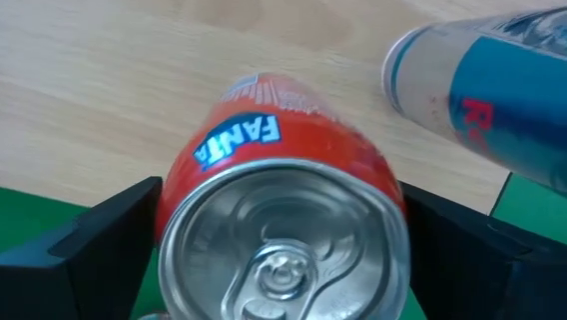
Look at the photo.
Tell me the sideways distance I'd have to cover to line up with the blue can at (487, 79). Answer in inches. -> 2.4 inches to the right
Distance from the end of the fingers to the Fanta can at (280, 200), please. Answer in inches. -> 1.6 inches
